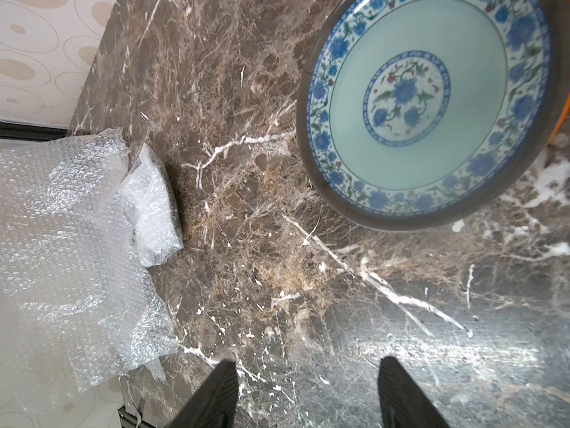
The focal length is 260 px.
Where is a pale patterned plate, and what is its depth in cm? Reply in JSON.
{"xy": [426, 93], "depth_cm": 15.9}
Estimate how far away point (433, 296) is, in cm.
18.1
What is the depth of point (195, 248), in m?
0.365
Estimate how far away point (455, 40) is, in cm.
14.7
